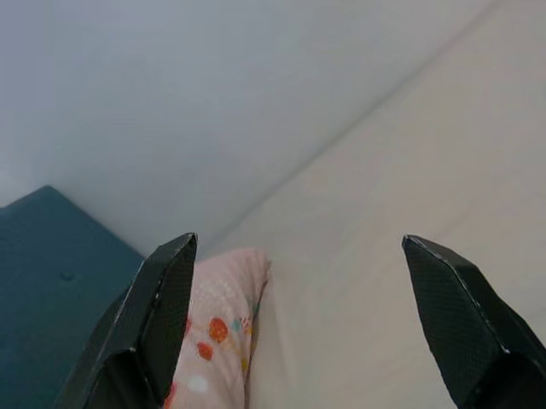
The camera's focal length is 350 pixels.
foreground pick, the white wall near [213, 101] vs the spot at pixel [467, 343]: the spot at pixel [467, 343]
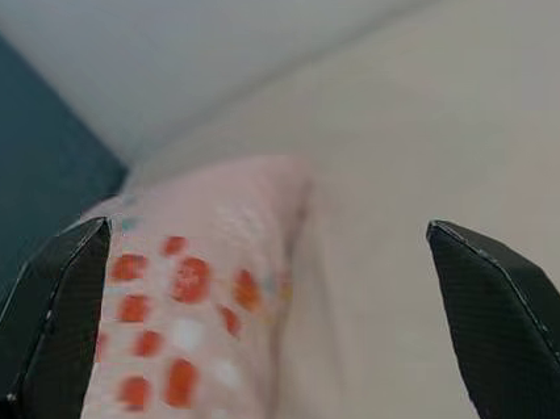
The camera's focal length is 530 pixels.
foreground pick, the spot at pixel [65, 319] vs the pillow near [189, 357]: the spot at pixel [65, 319]
